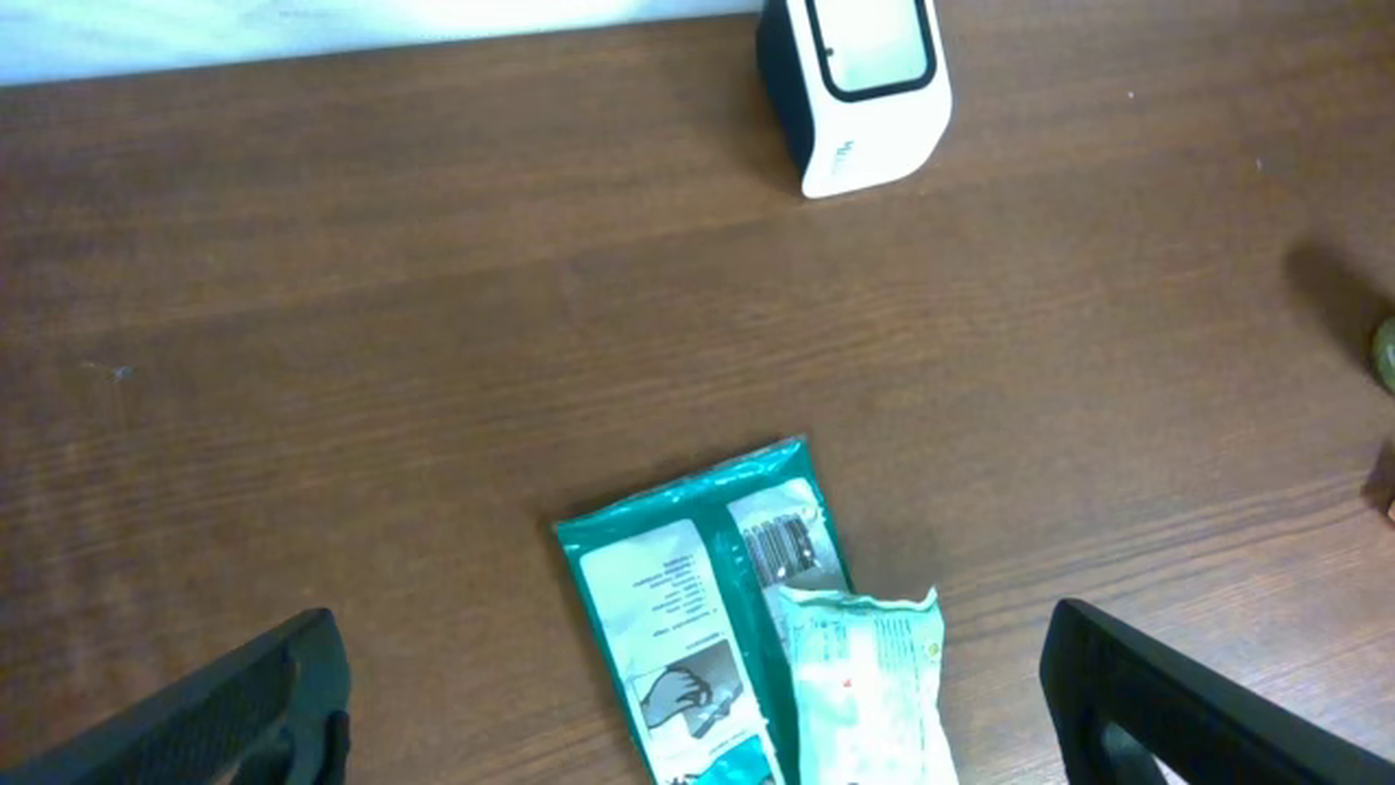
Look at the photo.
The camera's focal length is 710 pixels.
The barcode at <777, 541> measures 32 millimetres across.
